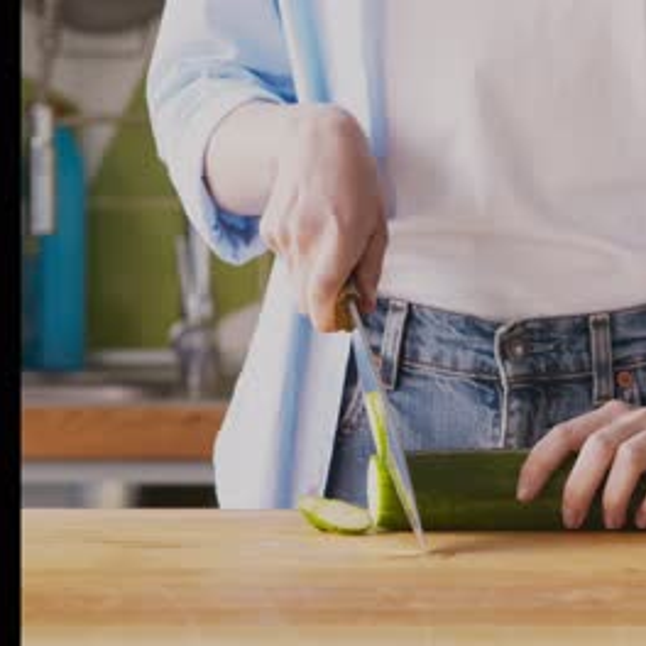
Is the shirt cuff at [192, 165] small enough across to fit a 0.2 metres opening? Return JSON.
Answer: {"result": true}
I need the length of the belt loop at [600, 358]. In m, please. Return JSON.
Answer: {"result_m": 0.06}
